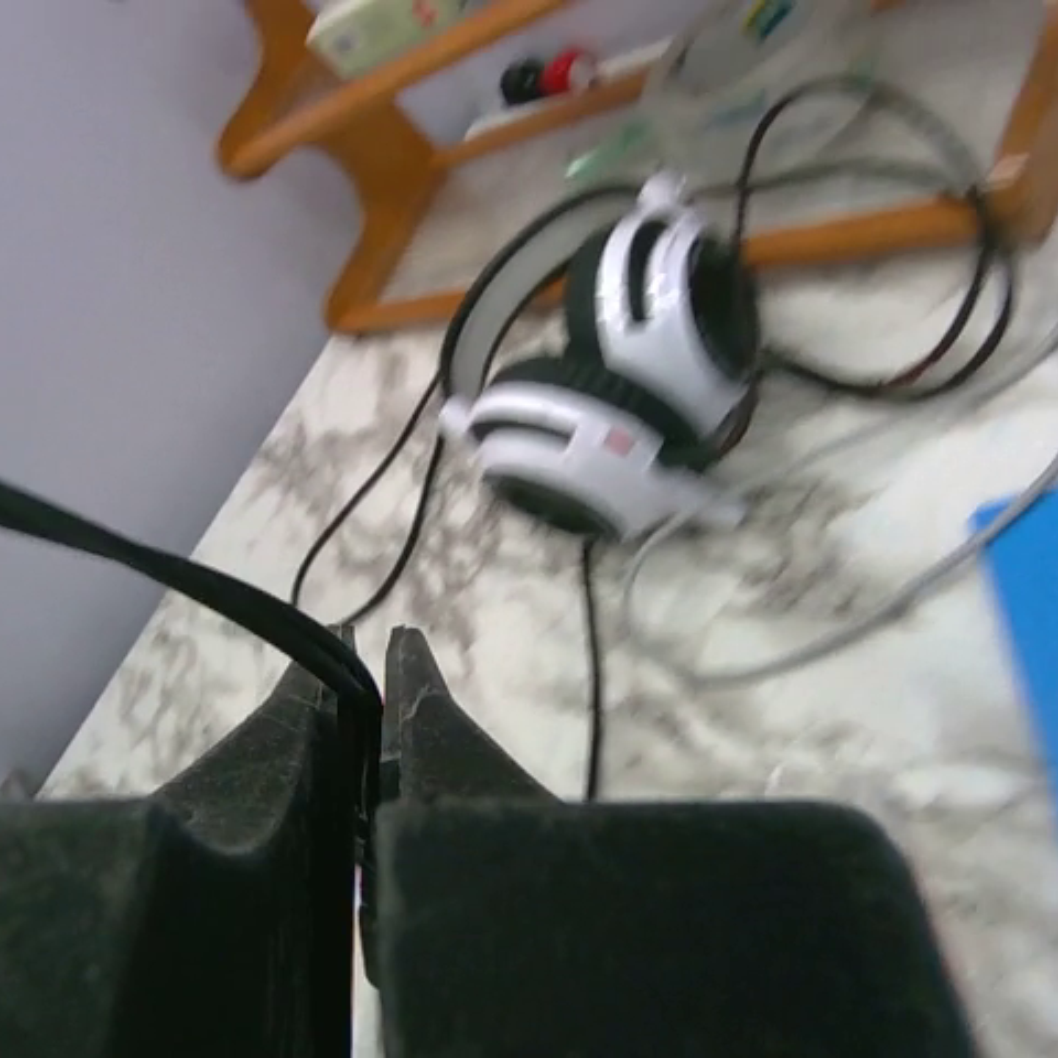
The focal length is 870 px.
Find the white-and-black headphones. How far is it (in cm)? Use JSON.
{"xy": [596, 439], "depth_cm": 33.3}
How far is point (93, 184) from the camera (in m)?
0.670
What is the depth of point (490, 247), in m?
0.630
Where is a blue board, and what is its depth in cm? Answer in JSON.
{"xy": [1056, 563], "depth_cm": 26.8}
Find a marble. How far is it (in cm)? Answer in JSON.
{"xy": [909, 726], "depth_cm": 27.8}
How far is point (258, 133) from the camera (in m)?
0.634
